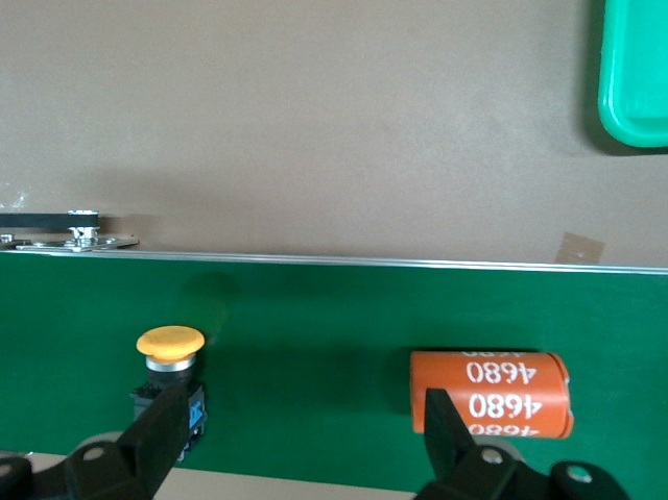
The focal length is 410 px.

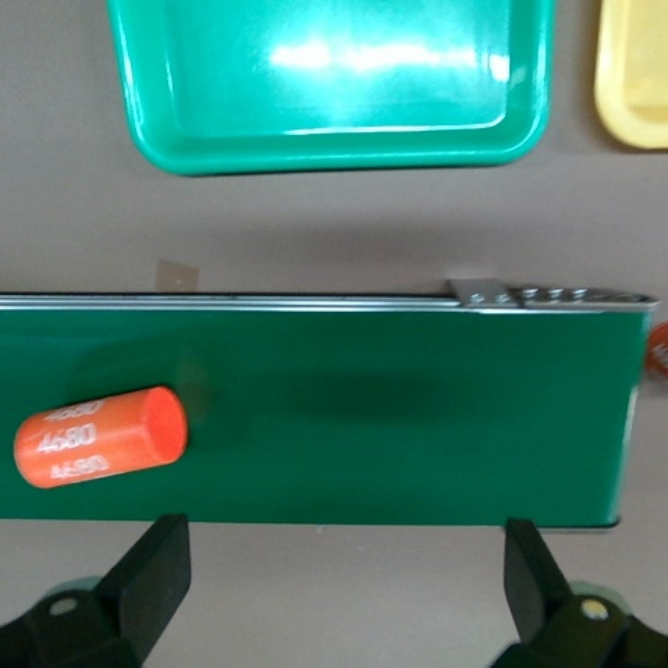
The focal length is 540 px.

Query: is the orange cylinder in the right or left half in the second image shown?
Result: Left
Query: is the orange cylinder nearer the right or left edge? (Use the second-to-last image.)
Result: Right
